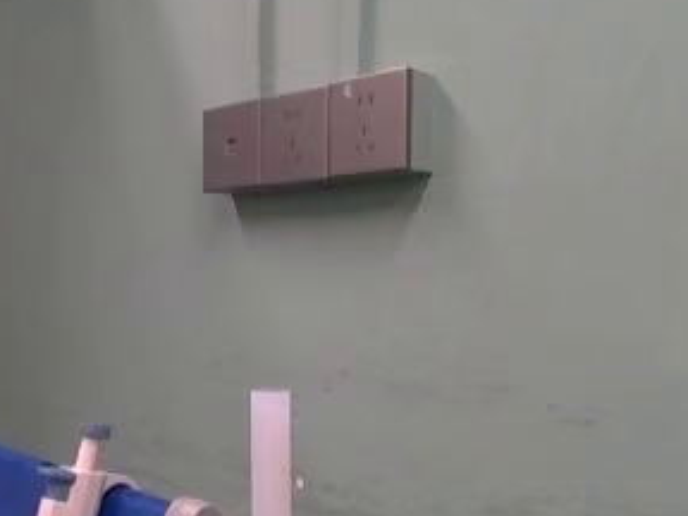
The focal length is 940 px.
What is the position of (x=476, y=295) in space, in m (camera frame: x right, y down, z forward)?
(0.106, 0.031, 0.793)

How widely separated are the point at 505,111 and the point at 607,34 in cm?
9.5

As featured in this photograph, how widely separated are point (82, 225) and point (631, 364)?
71.4 centimetres

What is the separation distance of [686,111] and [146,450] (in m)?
0.671

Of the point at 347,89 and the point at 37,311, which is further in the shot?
the point at 37,311

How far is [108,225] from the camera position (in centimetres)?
112.8

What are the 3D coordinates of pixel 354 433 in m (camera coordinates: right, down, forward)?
(0.008, 0.161, 0.866)

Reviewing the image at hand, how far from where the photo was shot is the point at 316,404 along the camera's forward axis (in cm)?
89.6

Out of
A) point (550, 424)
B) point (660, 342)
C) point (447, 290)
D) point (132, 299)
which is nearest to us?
point (660, 342)

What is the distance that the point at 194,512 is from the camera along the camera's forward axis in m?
0.451

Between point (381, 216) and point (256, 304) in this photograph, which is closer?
point (381, 216)

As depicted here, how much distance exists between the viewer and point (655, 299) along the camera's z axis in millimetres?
699

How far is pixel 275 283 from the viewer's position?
940 mm

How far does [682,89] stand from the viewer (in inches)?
27.48

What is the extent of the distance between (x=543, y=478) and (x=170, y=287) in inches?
18.82

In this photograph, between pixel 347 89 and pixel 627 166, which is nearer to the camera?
pixel 627 166

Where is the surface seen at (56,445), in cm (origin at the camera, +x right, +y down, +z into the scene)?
(-37.5, 24.5, 118.3)

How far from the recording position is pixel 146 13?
3.600 ft

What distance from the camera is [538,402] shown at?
750mm

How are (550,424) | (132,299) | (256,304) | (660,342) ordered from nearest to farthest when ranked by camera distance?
(660,342)
(550,424)
(256,304)
(132,299)

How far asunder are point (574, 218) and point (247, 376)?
14.88 inches

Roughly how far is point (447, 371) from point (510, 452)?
8.5 cm

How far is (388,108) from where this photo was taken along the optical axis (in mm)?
813
